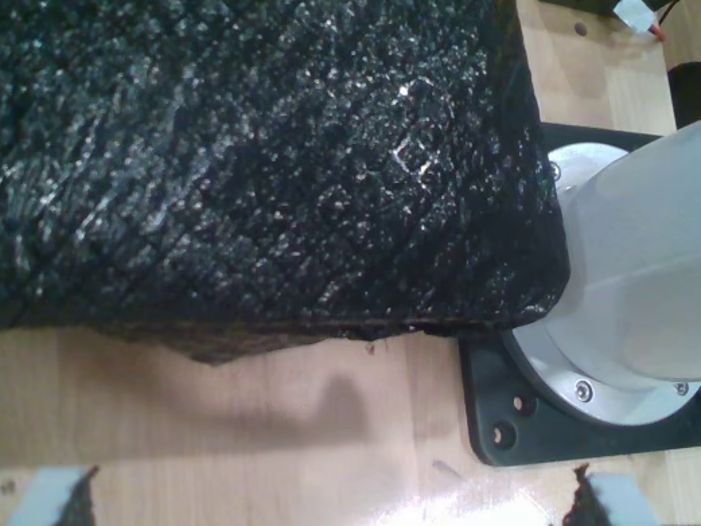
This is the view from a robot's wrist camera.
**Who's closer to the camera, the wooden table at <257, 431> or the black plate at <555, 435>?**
the wooden table

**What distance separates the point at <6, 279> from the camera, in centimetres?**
roughly 17.2 cm

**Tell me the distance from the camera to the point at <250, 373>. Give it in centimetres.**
roughly 28.7 cm

